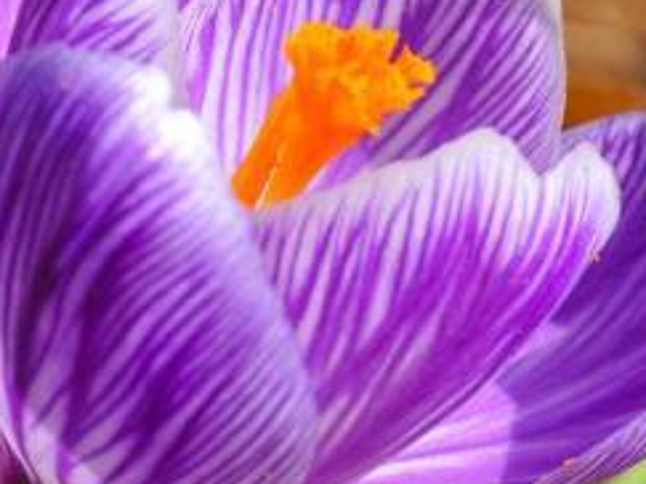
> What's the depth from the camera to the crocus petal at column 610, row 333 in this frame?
18.8 cm
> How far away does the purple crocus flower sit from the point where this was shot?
17.3 cm
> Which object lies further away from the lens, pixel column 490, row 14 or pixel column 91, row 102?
pixel column 490, row 14
